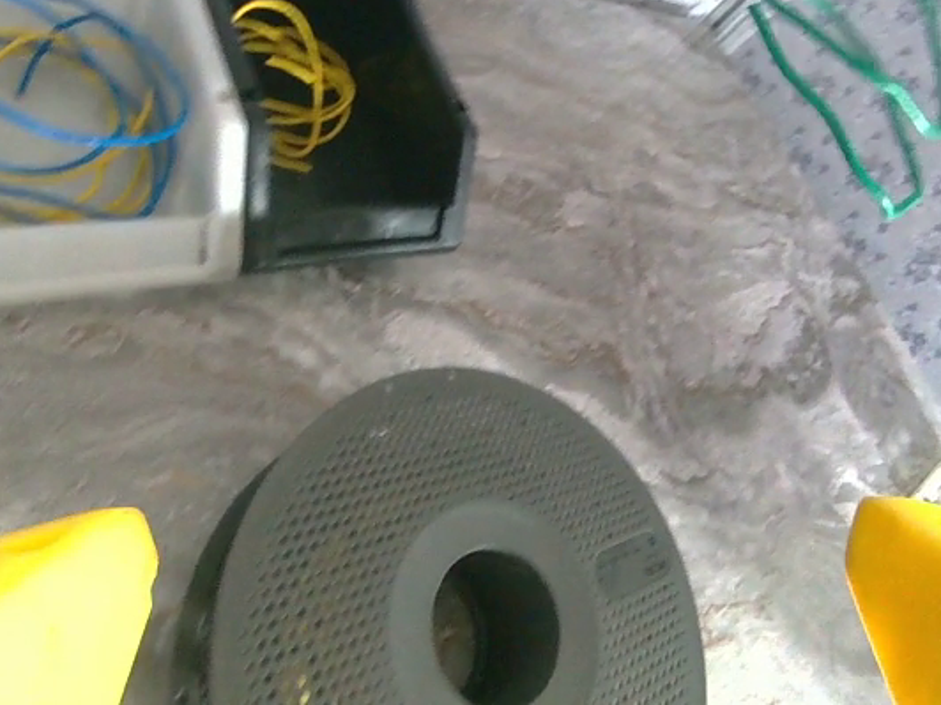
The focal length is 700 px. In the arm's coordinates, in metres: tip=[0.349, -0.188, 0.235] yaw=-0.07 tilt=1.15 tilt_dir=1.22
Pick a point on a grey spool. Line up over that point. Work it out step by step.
Grey spool: pixel (451, 545)
Spot straight below the gripper: (224, 665)
Gap right in the picture ≈ 0.073 m
Gap up in the picture ≈ 0.044 m
Picture right, in the arm's axes = (cos(yaw), sin(yaw)) = (cos(-0.07), sin(-0.07)) = (0.998, -0.070)
Picture up, in the arm's axes = (-sin(yaw), cos(yaw)) = (0.070, 0.998)
Move = gap right * picture right + gap up * picture up = 0.073 * (0.998, -0.070) + 0.044 * (0.070, 0.998) = (0.076, 0.039) m
New position = tip + move = (0.349, -0.188) + (0.076, 0.039) = (0.425, -0.149) m
Distance to move = sqrt(0.076^2 + 0.039^2) = 0.085 m
Lined up already (within 0.02 m)? 0.085 >= 0.02, so no
